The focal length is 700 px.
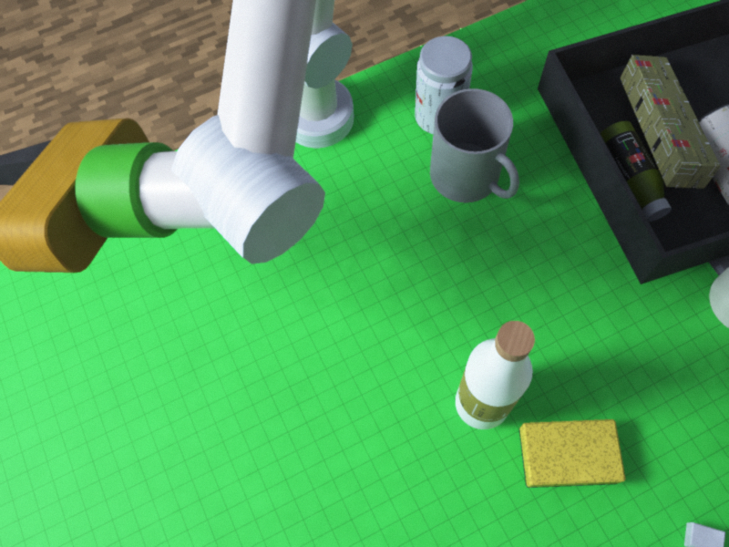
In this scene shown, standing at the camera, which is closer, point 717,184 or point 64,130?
point 64,130

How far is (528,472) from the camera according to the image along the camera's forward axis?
2.382 ft

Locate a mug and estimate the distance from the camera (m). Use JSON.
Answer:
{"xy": [472, 131], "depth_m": 0.886}

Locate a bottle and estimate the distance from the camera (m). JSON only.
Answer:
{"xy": [496, 376], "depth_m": 0.620}

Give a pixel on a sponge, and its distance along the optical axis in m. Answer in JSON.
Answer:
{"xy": [571, 453], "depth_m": 0.731}

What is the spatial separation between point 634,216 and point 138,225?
21.80 inches

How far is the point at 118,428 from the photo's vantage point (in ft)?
2.579

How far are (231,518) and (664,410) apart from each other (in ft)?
1.582

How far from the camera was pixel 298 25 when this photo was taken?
457mm

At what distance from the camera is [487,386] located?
0.634m

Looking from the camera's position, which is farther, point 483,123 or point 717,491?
point 483,123

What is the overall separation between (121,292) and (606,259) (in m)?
0.585

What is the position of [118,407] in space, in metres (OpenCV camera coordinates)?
(-0.278, 0.151, 0.796)

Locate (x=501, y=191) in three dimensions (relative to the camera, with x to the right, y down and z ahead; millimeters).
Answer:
(165, -98, 847)

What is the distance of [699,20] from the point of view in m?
0.913

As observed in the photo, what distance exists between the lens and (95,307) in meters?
0.844

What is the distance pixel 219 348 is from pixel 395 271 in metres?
0.228

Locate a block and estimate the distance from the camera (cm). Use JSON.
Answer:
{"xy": [703, 536], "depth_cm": 70.5}

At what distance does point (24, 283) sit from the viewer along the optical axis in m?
0.860

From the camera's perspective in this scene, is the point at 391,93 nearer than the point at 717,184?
No

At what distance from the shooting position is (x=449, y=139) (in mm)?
894
